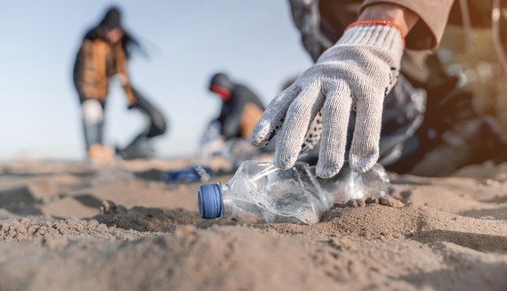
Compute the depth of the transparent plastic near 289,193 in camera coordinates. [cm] About 64.4 cm.
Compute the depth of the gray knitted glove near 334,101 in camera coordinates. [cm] About 55.7 cm.
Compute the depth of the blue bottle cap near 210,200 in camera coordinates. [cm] About 55.5 cm.
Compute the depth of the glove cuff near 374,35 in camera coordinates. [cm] About 61.7 cm.
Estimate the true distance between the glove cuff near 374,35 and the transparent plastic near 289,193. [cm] It comes to 18.4 cm.
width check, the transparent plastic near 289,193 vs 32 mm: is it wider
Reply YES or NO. YES
